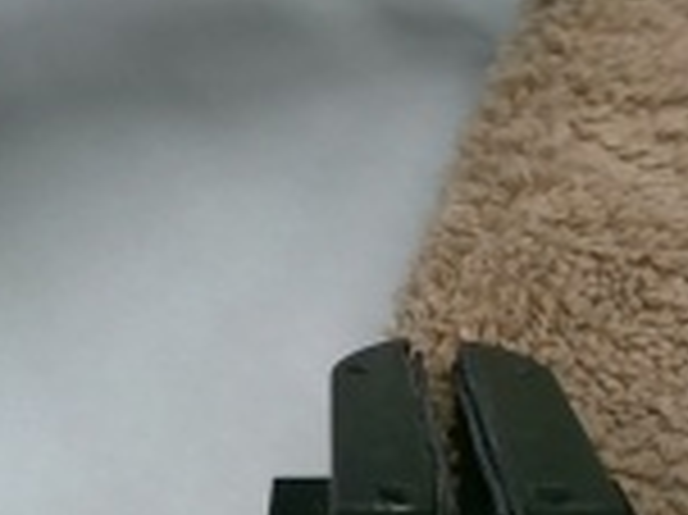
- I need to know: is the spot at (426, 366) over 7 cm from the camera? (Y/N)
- Y
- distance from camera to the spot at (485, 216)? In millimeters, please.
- 120 mm
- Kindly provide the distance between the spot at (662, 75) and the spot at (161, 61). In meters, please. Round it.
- 0.10 m
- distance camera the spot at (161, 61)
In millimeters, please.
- 194 mm
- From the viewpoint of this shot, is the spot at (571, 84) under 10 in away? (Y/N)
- Y
